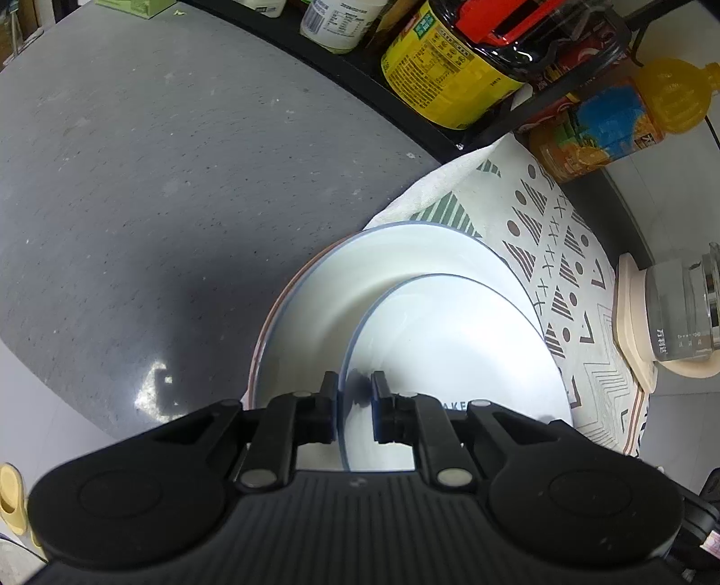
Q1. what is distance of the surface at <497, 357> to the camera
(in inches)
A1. approximately 7.7 inches

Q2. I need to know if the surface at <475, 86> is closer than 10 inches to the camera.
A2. yes

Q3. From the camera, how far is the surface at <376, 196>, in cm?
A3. approximately 22.8 centimetres

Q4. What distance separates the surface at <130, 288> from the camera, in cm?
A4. approximately 15.4 centimetres

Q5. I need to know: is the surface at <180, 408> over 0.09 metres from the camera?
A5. yes

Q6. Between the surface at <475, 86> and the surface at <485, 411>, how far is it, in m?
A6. approximately 0.207 metres

